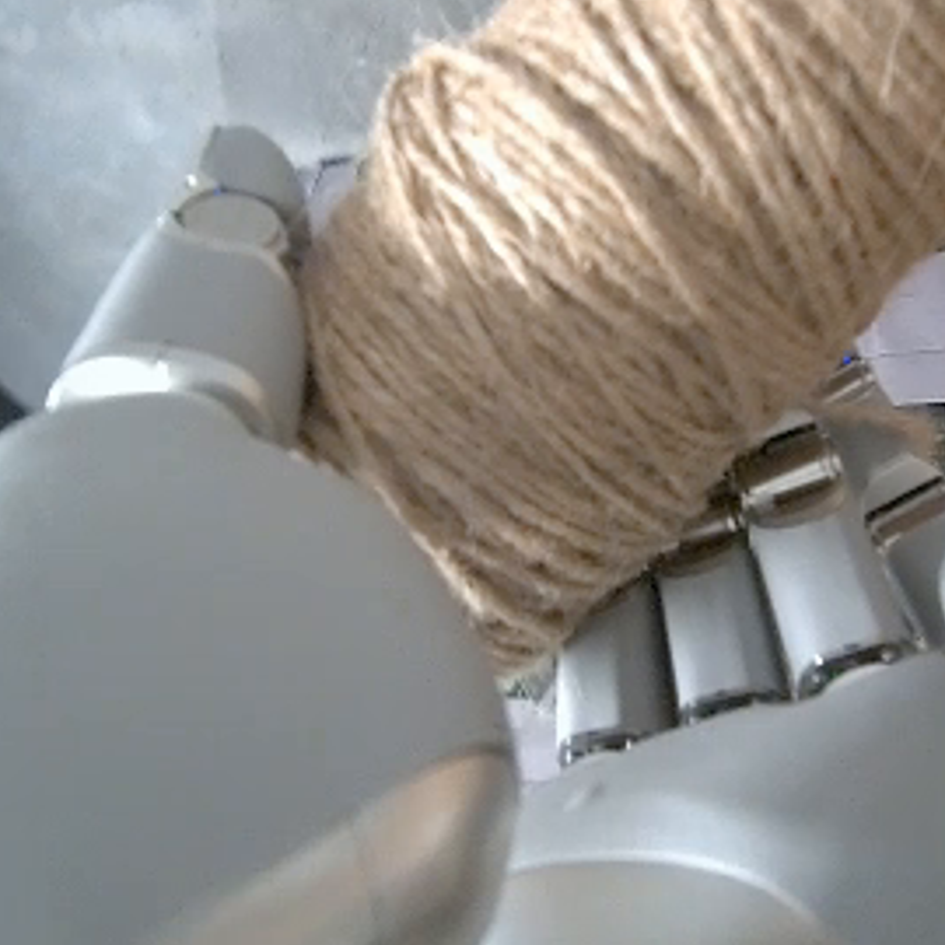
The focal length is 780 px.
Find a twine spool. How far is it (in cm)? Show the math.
Location: (687, 155)
Edges: (455, 46), (821, 377)
Size in the image = √((821 - 455)² + (377 - 46)²) = 493 px
Physical size ≈ 5.6 cm
Distance from the camera = focal length × physical size / size in the image = 780 × 5.6 / 493 = 8.9 cm
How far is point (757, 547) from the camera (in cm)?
11.1
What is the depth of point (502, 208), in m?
0.087
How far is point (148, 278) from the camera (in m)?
0.085
